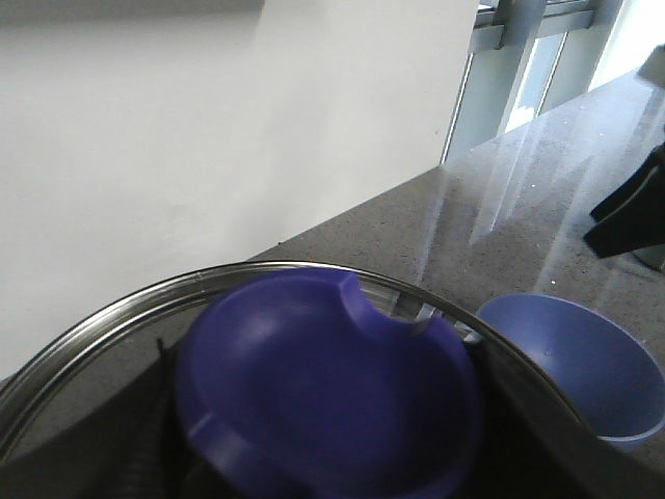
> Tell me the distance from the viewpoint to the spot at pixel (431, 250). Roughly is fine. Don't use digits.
six hundred twenty-one millimetres
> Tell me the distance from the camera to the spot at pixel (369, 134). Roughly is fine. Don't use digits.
six hundred thirty-four millimetres
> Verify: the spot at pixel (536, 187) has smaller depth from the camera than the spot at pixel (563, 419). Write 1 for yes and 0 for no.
0
